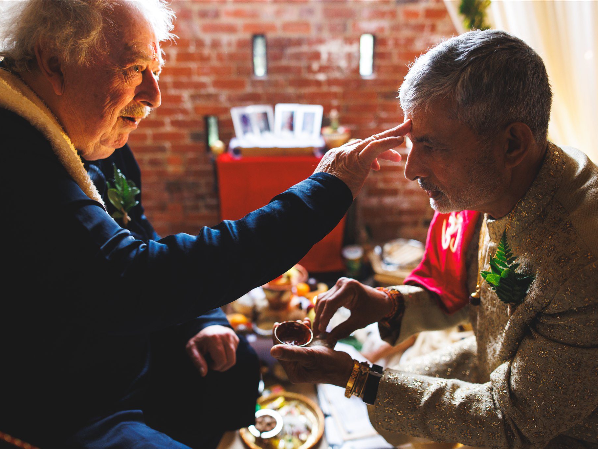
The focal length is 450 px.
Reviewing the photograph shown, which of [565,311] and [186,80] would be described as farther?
[186,80]

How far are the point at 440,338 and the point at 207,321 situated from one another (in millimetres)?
1288

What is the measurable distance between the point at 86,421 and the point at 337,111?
3.27 metres

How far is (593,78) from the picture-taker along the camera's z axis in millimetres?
2333

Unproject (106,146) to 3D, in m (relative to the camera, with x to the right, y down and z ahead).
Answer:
(-0.65, -0.26, 1.53)

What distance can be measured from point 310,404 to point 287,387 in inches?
10.7

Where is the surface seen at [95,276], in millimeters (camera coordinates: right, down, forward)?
(-501, 128, 1119)

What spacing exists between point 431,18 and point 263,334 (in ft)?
9.69

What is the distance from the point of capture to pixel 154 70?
155cm

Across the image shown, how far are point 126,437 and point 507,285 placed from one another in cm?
123

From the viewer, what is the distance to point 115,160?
182cm

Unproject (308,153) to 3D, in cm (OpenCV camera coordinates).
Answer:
(7, -56, 357)

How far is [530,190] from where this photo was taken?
1.30 metres

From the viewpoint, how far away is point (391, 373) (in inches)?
56.4

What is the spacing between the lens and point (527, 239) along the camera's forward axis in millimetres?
1318

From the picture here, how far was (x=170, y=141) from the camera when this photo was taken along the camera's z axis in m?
4.08

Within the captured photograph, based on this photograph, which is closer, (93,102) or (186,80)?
(93,102)

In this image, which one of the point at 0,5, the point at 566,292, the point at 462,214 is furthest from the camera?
the point at 462,214

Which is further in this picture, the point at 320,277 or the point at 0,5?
the point at 320,277

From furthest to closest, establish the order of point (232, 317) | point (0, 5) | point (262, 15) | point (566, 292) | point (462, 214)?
1. point (262, 15)
2. point (232, 317)
3. point (462, 214)
4. point (0, 5)
5. point (566, 292)

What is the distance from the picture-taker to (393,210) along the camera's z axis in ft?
14.4

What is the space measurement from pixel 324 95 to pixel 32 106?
305cm

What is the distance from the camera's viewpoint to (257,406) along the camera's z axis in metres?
2.13
